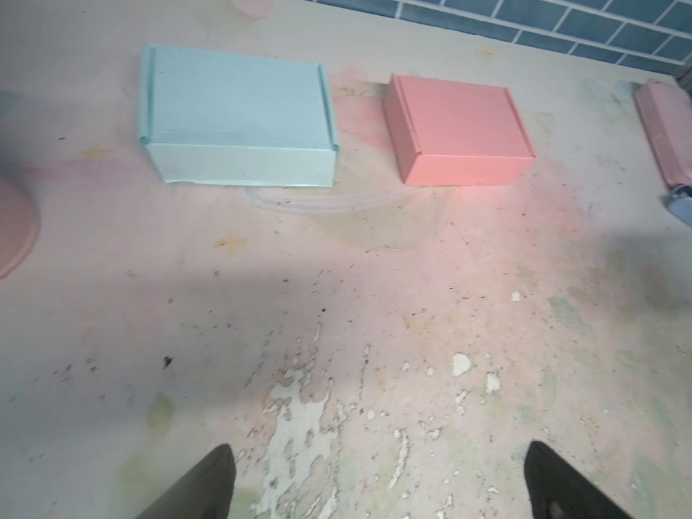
The approach depth from the fingertips to the box seen at 459,137 is about 11.3 inches.
To grasp the light blue carton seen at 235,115, the jaws have to slide left.
The sideways and vertical offset from the gripper's axis to the box seen at 459,137 is 3.7 inches to the right and 3.1 inches up.
Judging by eye, the light blue carton is 10.0 inches from the camera.
